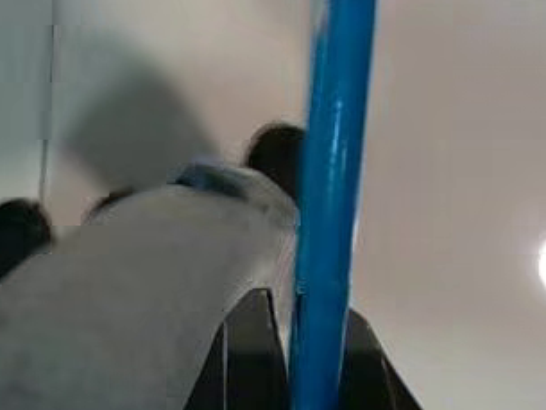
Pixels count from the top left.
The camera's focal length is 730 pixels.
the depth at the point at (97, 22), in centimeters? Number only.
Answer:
63.1
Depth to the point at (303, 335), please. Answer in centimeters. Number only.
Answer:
6.9
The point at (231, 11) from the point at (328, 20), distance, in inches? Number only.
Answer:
22.6
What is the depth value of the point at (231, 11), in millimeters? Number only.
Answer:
618
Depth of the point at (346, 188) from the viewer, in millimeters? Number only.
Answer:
67
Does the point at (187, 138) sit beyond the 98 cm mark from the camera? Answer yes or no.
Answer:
No
